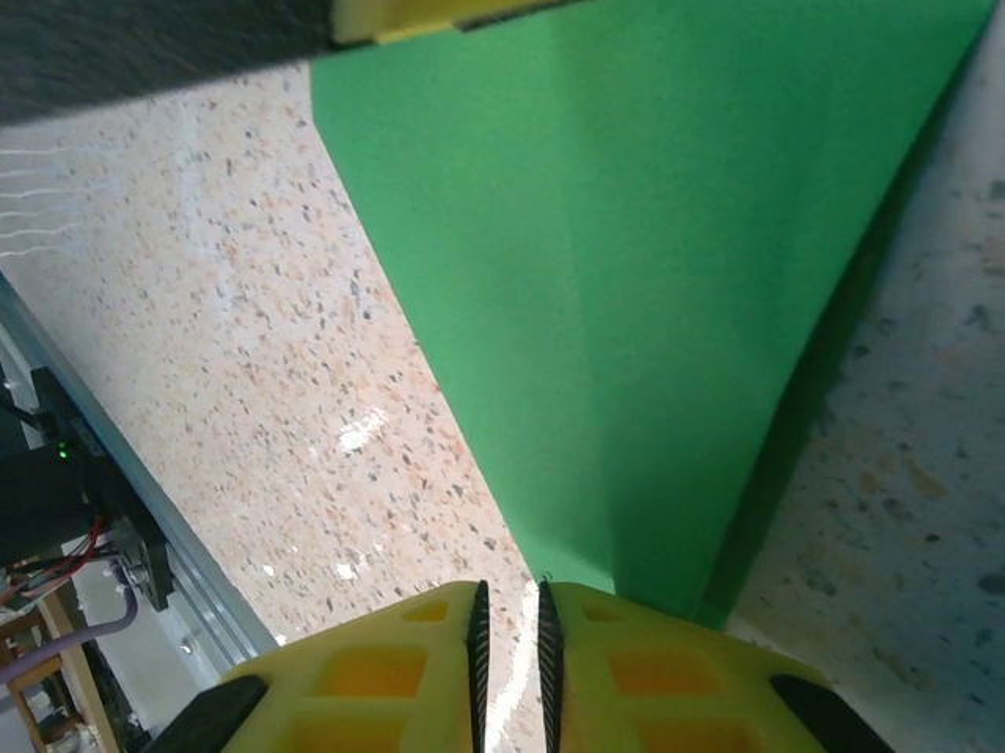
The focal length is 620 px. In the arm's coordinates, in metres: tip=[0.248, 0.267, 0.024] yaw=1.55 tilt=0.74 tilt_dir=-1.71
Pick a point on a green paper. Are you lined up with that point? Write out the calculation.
Green paper: at (616, 196)
Spot straight below the gripper: (581, 557)
Offset right in the picture ≈ 0.005 m
Offset up in the picture ≈ 0.059 m
Picture right, in the arm's axes = (cos(yaw), sin(yaw)) = (cos(1.55), sin(1.55)) = (0.021, 1.000)
Picture up, in the arm's axes = (-sin(yaw), cos(yaw)) = (-1.000, 0.021)
Move = offset right × picture right + offset up × picture up = 0.005 × (0.021, 1.000) + 0.059 × (-1.000, 0.021) = (-0.059, 0.006) m
New position = tip + move = (0.248, 0.267) + (-0.059, 0.006) = (0.189, 0.273) m
Length of the move = √((-0.059)² + 0.006²) = 0.059 m
Lined up (within 0.02 m)? 0.059 ≥ 0.02, so no
